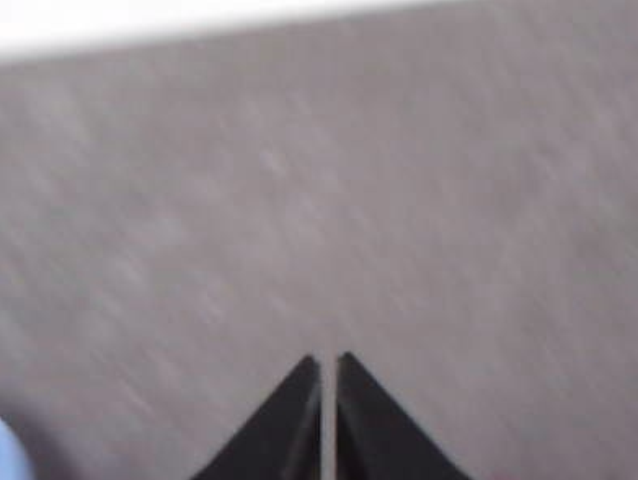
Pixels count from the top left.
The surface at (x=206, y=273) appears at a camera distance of 15 inches.
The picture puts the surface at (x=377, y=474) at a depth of 3 inches.
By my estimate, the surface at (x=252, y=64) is 25 inches from the camera.
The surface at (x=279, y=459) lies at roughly 3 inches from the camera.
